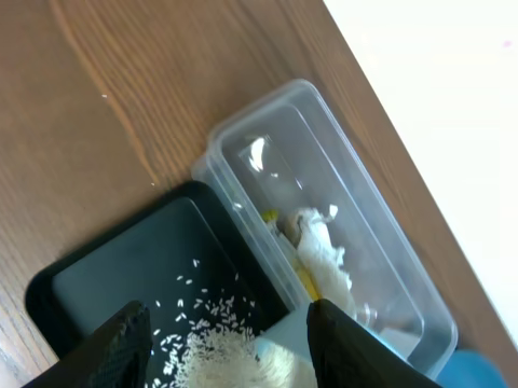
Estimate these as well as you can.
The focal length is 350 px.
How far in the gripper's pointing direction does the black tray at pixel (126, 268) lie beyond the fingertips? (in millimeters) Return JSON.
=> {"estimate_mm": 202}
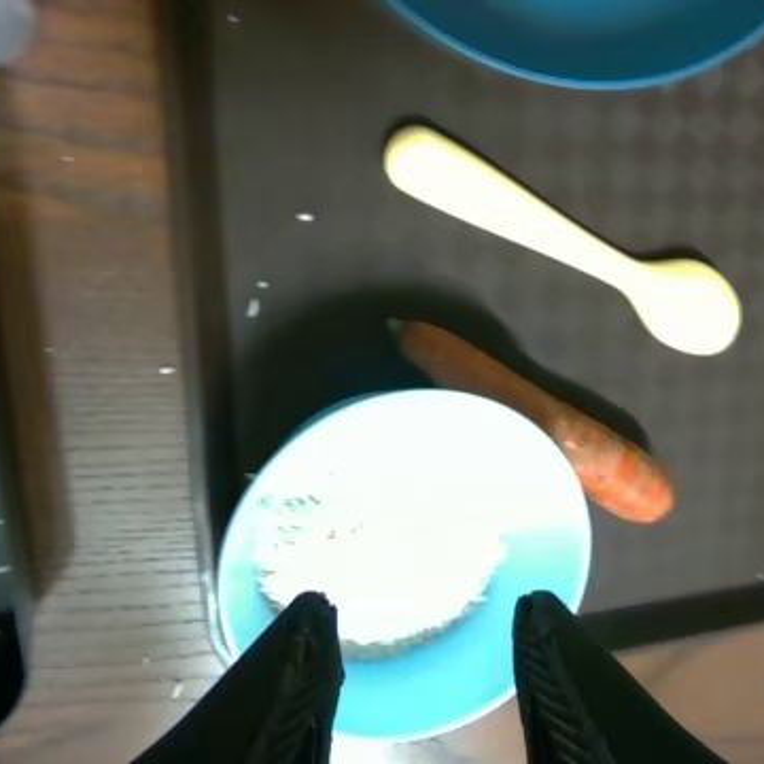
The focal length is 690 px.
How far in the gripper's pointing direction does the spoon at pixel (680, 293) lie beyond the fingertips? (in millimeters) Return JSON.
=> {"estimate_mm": 184}
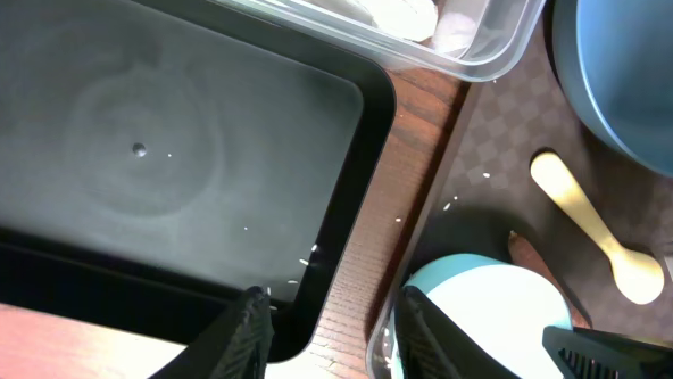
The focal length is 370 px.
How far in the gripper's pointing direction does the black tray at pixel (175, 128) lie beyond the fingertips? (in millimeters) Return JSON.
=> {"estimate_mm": 147}
